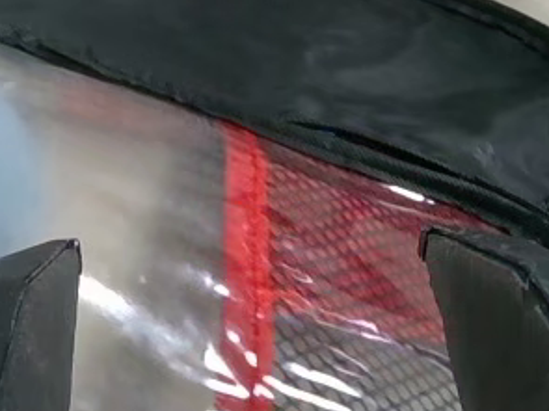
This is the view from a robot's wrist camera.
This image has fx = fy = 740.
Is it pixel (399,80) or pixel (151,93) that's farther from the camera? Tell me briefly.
From the camera's viewpoint, the farther of pixel (399,80) and pixel (151,93) is pixel (399,80).
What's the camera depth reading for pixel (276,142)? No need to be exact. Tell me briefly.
The distance between the lens and pixel (276,142) is 221 mm.
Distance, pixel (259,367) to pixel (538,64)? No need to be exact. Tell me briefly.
Pixel (538,64) lies at a distance from pixel (259,367) of about 194 mm.
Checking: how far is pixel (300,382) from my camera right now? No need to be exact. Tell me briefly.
Pixel (300,382) appears at a camera distance of 161 mm.
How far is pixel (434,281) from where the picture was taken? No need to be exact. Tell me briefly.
The camera is separated from pixel (434,281) by 113 mm.
